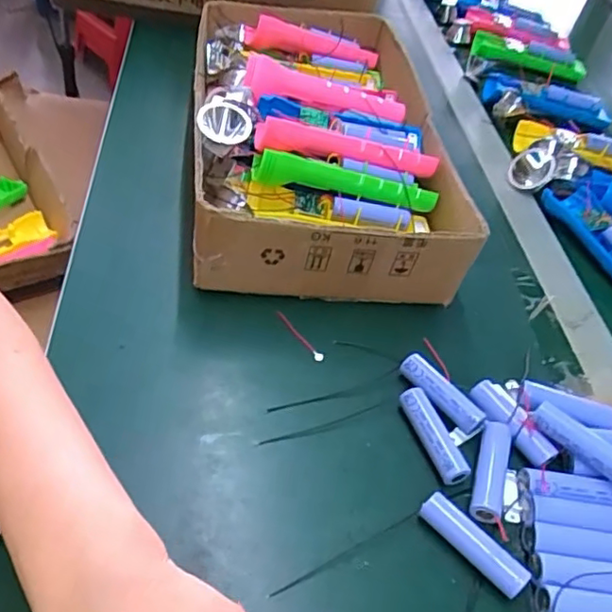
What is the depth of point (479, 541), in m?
0.336
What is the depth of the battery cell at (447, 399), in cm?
41.2
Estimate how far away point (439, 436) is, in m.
0.383
